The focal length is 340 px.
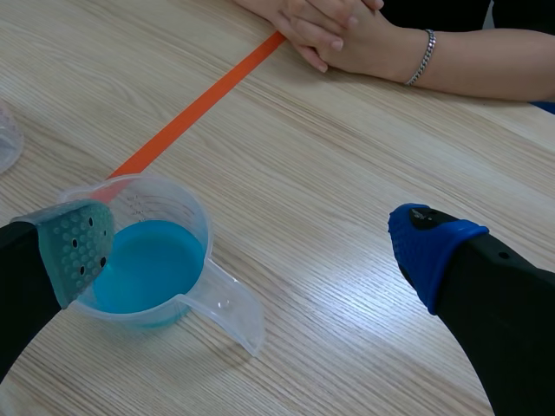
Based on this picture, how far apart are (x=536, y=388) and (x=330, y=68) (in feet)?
1.423

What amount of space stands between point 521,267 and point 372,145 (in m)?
0.330

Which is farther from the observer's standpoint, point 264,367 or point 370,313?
point 370,313

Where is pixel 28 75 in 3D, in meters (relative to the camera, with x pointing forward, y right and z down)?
(0.365, -0.278, -0.142)

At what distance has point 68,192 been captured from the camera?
0.295 metres

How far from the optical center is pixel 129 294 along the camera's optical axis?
0.826 feet

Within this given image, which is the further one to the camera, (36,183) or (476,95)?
(476,95)

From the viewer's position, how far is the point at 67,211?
0.090m

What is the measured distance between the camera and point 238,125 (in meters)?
0.370

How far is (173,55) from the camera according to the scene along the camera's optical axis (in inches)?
16.19

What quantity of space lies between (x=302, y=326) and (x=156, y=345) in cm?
11.3

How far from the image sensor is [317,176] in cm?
35.1

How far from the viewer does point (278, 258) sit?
0.990 ft

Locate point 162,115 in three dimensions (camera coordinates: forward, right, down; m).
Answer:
(0.363, -0.129, -0.097)

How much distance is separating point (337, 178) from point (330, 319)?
0.143m

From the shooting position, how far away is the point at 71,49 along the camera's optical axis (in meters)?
0.393

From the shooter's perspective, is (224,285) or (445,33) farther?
(445,33)

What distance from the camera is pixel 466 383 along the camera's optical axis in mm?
271

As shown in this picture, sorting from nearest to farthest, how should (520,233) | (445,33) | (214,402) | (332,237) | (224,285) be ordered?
(224,285) → (214,402) → (332,237) → (520,233) → (445,33)

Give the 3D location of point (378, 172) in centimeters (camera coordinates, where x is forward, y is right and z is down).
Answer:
(36.5, 10.3, -3.5)

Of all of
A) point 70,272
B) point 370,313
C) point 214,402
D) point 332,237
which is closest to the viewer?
point 70,272

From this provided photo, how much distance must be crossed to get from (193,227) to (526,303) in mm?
217

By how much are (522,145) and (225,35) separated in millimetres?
404
